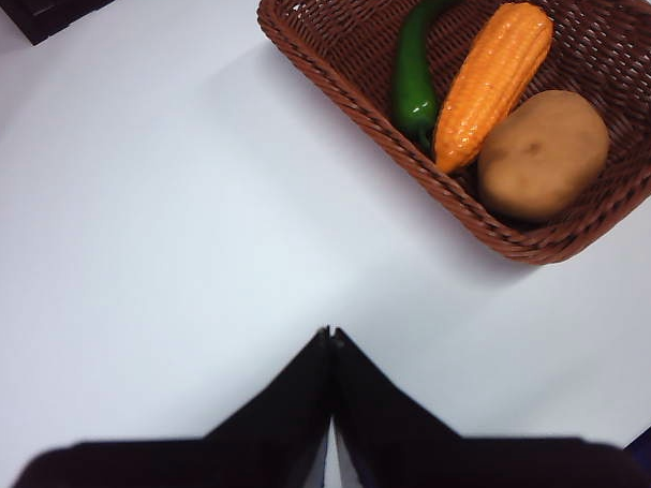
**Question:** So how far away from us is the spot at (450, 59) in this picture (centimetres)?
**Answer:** ~38.4 centimetres

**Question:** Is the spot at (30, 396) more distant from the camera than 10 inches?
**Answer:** yep

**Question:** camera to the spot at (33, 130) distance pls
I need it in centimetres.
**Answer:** ~45.0 centimetres

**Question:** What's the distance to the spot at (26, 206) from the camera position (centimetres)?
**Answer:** ~41.1 centimetres

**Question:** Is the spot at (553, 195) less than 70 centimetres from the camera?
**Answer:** yep

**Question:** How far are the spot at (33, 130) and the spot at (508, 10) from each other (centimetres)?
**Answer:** ~41.1 centimetres

